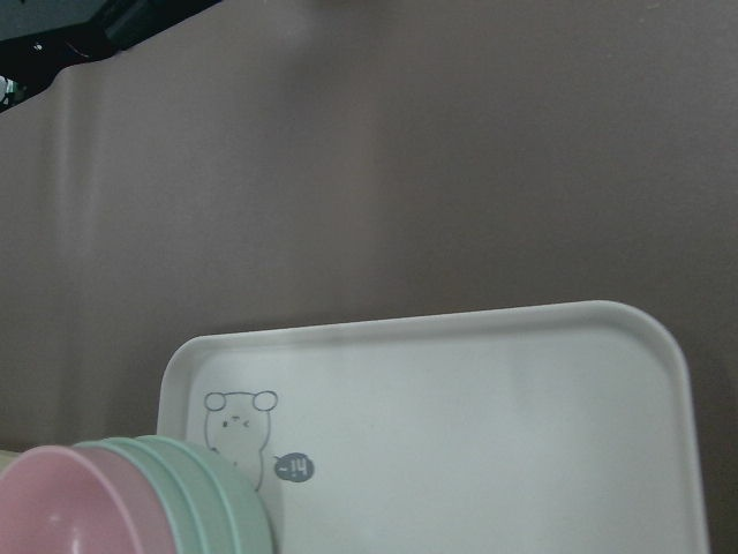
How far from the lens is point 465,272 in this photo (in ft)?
0.943

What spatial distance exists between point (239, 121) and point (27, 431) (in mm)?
316

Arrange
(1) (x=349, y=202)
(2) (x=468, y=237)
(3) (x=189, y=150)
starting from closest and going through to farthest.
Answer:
(2) (x=468, y=237), (1) (x=349, y=202), (3) (x=189, y=150)

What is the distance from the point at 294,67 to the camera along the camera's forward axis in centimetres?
38.0

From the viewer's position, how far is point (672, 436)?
22.5 centimetres

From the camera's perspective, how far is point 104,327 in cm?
42.5

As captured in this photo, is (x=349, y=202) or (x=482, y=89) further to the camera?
(x=349, y=202)

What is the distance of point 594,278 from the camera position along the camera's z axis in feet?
0.838

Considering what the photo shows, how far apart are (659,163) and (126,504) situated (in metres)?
0.281

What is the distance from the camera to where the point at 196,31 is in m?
0.444

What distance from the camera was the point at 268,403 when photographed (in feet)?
1.079

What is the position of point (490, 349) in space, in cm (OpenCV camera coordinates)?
(6.1, 3.7, 27.0)

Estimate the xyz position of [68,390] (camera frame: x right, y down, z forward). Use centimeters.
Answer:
(-24.5, 9.4, 43.2)

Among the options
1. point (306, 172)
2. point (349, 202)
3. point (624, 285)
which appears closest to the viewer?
point (624, 285)

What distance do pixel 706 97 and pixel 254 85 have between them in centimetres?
29.1

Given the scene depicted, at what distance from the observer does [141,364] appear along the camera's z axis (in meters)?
0.396

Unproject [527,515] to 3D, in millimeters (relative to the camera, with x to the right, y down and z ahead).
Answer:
(73, 111, 246)

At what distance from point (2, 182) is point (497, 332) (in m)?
0.545

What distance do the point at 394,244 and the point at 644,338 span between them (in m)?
0.139

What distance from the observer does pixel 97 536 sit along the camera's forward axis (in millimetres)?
284

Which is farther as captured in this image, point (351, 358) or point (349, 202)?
point (349, 202)

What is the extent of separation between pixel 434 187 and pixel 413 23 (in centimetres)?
11.3
